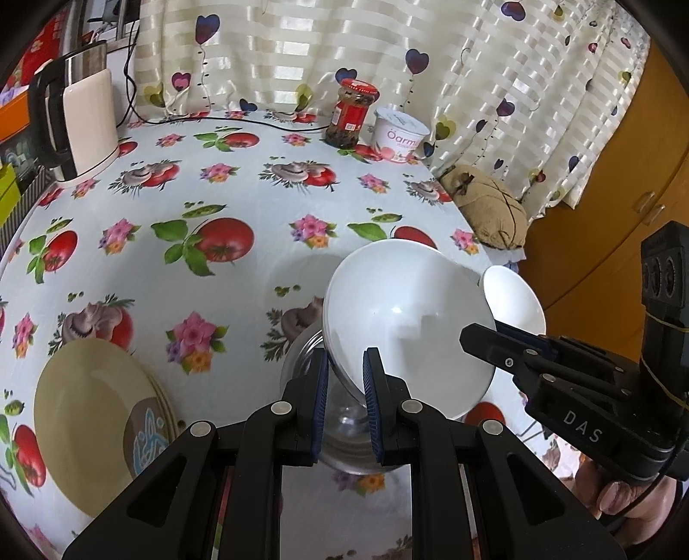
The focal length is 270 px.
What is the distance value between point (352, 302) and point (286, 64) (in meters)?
0.52

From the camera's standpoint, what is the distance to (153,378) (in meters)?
0.15

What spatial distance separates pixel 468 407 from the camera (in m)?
0.13

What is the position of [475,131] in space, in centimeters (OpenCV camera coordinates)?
(34.7, -41.1, 53.7)

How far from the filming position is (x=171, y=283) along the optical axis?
8.66 inches

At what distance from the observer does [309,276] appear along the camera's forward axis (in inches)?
10.64

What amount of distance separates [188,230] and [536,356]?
327 millimetres

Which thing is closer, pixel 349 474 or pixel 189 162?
pixel 349 474

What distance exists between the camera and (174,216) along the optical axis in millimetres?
263

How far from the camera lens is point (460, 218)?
16.44 inches

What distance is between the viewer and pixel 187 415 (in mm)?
165

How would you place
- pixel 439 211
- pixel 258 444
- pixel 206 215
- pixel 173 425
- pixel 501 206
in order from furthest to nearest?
pixel 501 206
pixel 439 211
pixel 206 215
pixel 173 425
pixel 258 444

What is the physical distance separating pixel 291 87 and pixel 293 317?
0.49 meters

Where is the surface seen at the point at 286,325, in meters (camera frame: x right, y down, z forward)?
(-0.051, 0.033, 0.235)

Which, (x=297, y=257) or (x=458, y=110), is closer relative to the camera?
(x=297, y=257)

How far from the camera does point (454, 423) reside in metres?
0.07

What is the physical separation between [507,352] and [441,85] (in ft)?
1.82

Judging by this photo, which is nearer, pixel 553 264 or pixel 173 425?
pixel 173 425

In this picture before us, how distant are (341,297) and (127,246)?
0.849 feet

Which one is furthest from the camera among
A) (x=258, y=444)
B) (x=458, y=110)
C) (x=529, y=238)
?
(x=529, y=238)

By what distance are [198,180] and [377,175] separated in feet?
0.96

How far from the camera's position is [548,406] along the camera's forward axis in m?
0.07

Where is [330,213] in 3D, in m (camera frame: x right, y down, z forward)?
(-0.015, -0.099, 0.336)
